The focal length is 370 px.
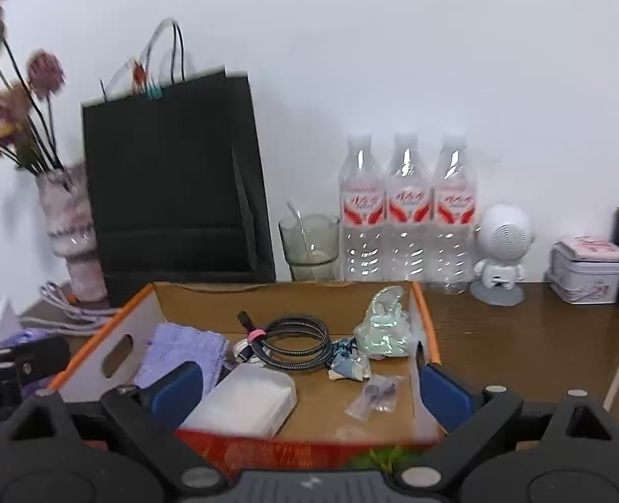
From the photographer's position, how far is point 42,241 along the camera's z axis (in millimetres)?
696

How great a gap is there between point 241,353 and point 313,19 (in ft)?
1.45

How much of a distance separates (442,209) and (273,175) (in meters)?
0.25

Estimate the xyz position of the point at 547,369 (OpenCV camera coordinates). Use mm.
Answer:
(257, 123, 331)

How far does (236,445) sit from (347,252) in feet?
1.13

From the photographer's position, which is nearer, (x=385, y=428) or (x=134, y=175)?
(x=385, y=428)

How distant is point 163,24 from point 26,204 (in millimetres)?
515

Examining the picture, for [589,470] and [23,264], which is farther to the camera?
[23,264]

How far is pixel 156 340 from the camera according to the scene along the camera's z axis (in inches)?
14.31

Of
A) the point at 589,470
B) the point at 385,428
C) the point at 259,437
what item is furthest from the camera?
the point at 385,428

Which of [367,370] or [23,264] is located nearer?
[367,370]

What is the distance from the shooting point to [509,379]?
32.9 cm

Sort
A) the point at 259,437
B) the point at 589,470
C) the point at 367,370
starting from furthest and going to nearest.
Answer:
the point at 367,370 > the point at 259,437 > the point at 589,470

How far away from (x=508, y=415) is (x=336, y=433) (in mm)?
251

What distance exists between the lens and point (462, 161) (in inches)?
17.80

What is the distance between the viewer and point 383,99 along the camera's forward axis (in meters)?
0.48

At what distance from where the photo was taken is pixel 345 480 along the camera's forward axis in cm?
5.3

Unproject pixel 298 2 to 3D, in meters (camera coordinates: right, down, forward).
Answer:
(-0.016, -0.352, 0.444)

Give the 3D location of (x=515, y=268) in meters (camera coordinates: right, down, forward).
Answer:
(0.290, 0.020, 0.472)

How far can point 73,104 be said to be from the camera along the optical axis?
554mm

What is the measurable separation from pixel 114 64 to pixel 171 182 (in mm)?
283

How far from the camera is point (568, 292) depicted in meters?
0.44

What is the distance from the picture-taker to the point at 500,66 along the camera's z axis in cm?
42.2
